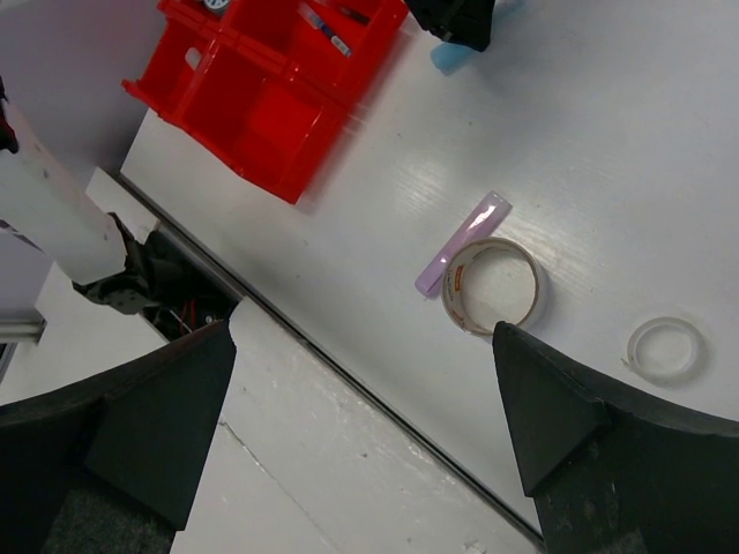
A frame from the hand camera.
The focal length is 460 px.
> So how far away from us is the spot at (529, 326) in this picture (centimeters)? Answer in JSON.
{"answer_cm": 39.3}
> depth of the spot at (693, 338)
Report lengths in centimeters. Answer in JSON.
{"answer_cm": 33.9}
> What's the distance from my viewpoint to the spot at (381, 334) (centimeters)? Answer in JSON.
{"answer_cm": 46.6}
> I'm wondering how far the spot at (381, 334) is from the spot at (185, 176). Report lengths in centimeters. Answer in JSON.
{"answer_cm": 38.4}
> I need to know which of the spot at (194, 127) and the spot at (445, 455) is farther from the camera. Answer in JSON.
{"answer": "spot at (194, 127)"}
